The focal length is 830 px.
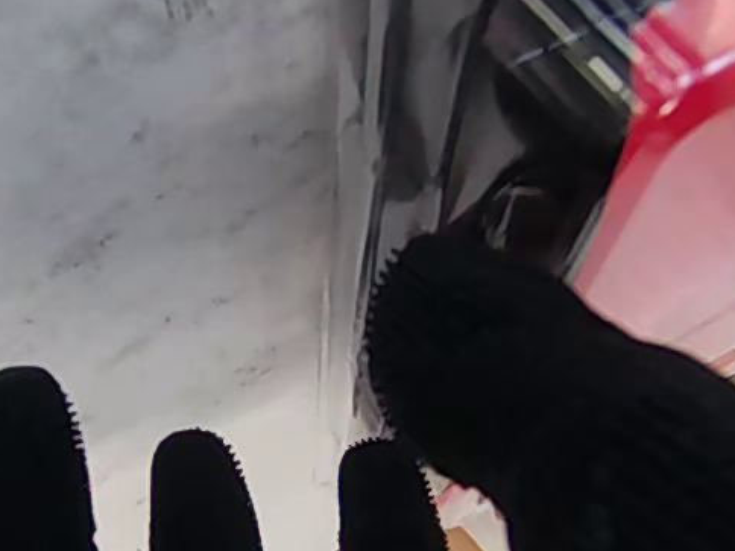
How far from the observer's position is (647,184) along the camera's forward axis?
9.2 centimetres

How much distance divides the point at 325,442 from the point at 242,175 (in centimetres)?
14.0

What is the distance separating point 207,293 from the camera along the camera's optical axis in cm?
16.2

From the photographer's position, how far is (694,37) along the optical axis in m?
0.087

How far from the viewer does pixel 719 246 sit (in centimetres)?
12.3

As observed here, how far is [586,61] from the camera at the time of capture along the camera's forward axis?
0.087 meters

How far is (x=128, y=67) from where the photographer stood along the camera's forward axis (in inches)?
4.38

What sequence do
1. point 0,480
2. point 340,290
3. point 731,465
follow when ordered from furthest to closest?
point 340,290 > point 0,480 > point 731,465

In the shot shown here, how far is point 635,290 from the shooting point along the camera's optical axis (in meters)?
0.114

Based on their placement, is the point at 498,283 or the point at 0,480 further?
the point at 0,480

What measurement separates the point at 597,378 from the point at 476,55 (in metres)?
0.039

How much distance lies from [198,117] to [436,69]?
4.2cm

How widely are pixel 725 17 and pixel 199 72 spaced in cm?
6.6

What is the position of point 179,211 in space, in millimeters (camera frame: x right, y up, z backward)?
(-31, 10, -139)

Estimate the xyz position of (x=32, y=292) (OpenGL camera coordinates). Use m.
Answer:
(-0.055, -0.003, -0.132)

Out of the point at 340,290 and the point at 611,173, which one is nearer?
the point at 611,173

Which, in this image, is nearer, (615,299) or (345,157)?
(615,299)

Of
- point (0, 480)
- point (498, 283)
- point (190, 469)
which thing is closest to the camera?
point (498, 283)

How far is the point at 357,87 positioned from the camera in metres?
0.133

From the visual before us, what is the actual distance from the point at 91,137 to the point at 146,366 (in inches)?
2.57

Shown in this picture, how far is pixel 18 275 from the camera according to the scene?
128 millimetres

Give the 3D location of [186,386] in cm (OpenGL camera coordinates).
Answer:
(-4.1, -2.5, -18.5)
